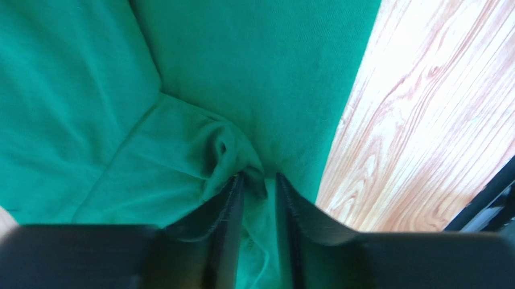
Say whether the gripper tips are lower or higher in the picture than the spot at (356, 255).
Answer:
The gripper tips are higher in the picture.
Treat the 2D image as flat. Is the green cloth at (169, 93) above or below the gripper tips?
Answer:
The green cloth at (169, 93) appears above the gripper tips in the 2D image.
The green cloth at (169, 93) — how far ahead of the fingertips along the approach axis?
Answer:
Around 2 cm forward.
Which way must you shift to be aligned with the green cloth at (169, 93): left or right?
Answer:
left
